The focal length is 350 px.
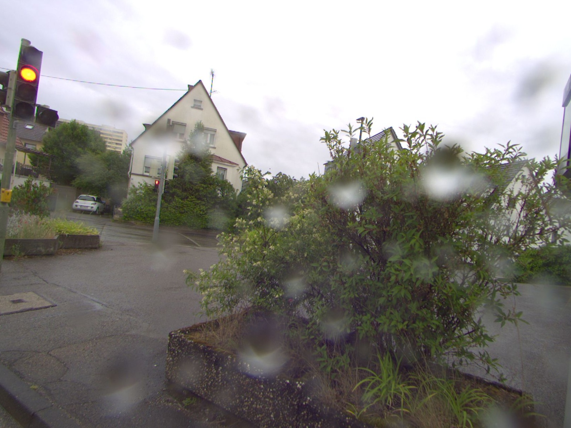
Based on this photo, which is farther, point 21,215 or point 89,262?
point 21,215

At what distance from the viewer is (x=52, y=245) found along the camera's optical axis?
24.2 feet

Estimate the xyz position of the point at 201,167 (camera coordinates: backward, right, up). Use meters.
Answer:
(-25.31, -5.86, 3.14)

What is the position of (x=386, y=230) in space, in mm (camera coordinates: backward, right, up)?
(-2260, 661, -104)

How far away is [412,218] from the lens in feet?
6.67

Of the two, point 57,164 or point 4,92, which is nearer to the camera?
point 4,92

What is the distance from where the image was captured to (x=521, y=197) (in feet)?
7.12

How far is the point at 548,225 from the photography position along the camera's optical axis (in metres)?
1.99

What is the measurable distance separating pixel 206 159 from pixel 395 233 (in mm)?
24470

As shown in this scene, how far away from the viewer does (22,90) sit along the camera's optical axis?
5631 mm

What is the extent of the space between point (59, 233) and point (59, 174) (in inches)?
1479

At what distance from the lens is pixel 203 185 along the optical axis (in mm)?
25315

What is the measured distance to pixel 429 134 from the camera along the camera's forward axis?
2.07m

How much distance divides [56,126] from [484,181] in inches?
249

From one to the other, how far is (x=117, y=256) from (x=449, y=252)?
8.28m

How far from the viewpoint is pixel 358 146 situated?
2497 millimetres

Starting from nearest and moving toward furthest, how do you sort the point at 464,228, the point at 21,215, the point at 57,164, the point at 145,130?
the point at 464,228 < the point at 21,215 < the point at 145,130 < the point at 57,164

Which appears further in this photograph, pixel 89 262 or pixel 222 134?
pixel 222 134

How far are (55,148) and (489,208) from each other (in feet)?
143

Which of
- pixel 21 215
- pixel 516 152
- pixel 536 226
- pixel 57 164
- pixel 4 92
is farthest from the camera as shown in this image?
pixel 57 164

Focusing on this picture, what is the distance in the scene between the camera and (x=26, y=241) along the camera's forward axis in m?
7.00

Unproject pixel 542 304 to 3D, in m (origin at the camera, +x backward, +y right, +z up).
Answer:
(-7.22, 5.56, -1.88)

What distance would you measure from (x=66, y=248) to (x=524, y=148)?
901 cm
